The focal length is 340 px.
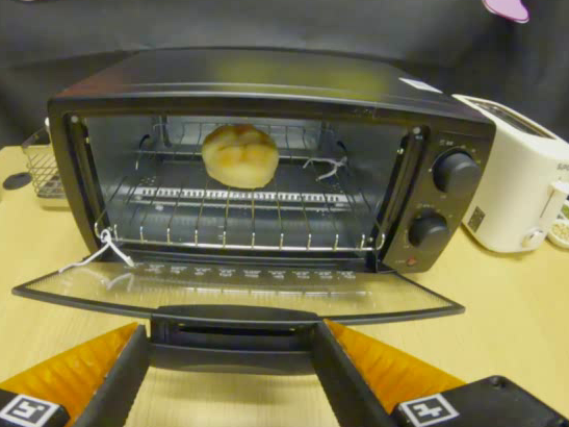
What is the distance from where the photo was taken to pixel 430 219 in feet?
0.842

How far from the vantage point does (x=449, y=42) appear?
55.7 cm

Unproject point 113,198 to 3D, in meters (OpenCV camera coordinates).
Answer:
(-0.156, -0.016, 0.286)

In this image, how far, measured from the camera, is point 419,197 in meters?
0.247

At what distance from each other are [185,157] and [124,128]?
12.2cm

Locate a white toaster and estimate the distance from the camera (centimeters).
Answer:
(519, 177), 31.0 centimeters

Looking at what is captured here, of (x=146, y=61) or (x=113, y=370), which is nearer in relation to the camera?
(x=113, y=370)

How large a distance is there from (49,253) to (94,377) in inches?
11.46

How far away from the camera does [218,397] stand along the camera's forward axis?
0.673 feet

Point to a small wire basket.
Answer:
[42, 172]

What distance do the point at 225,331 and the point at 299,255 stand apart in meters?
0.166

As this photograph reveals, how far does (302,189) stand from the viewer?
1.204ft

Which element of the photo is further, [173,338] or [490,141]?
[490,141]

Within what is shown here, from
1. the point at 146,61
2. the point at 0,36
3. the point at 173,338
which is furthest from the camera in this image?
the point at 0,36

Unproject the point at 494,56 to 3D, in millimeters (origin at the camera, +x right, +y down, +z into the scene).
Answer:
(498, -392, 583)

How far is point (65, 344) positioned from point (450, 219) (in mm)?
340

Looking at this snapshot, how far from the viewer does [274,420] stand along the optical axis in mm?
193

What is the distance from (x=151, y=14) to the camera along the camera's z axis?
46.7 cm

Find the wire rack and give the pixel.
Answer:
(233,219)

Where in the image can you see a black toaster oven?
(264, 161)

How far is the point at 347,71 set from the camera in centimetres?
29.6
